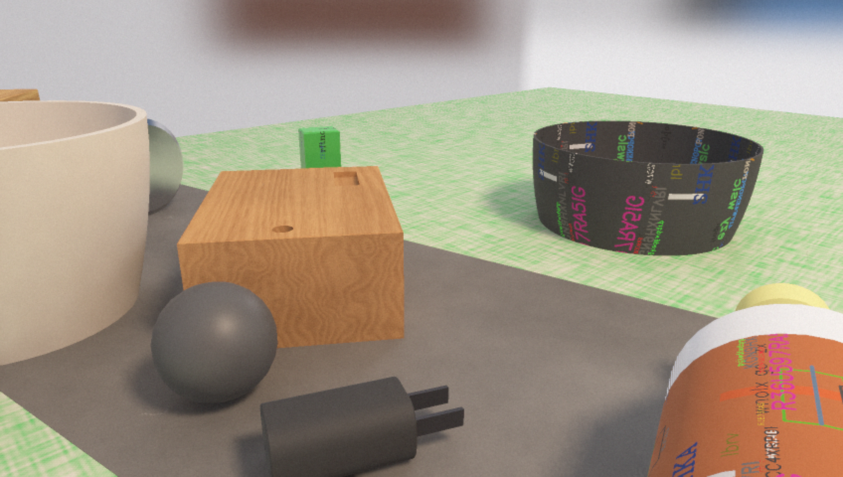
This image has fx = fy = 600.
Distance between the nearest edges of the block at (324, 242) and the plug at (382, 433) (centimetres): 5.6 centimeters
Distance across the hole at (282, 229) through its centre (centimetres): 0.9 centimeters
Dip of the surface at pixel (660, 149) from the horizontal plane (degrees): 85 deg
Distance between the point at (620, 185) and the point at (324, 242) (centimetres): 18.1 centimeters
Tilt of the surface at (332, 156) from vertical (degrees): 0 deg
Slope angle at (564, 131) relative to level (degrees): 89 deg
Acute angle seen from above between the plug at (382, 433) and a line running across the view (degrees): 20 deg
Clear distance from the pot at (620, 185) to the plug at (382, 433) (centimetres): 18.4 centimeters
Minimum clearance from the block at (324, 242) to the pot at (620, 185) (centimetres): 10.5 centimeters
